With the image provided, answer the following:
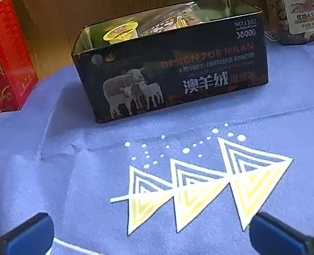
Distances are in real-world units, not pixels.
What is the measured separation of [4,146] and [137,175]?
0.181 meters

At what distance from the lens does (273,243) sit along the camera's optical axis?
115mm

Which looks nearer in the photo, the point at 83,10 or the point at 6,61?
the point at 6,61

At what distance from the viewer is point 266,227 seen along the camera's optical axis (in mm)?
122

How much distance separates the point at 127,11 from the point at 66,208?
1.142 feet

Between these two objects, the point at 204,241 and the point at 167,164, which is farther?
the point at 167,164

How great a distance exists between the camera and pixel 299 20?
0.389m

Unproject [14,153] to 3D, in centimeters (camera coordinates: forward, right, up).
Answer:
(32.0, -15.8, -2.8)

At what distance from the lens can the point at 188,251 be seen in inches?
7.60

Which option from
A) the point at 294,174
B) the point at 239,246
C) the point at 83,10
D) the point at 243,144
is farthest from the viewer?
the point at 83,10

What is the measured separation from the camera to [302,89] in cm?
30.6

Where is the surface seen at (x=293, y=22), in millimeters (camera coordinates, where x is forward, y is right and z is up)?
(394, 192, 149)

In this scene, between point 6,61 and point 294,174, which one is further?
point 6,61

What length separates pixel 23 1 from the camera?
44.7 centimetres

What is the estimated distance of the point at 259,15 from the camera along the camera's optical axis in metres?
0.292

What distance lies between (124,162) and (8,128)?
0.188 metres

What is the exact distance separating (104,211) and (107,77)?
0.454 ft

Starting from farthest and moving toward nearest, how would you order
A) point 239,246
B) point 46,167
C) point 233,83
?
point 233,83
point 46,167
point 239,246

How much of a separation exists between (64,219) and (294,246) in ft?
0.609

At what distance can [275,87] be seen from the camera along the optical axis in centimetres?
32.3

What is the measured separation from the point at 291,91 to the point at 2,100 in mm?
376

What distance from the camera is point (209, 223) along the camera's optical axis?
20.7 centimetres

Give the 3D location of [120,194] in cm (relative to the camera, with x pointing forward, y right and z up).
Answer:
(24.6, -2.9, -5.4)
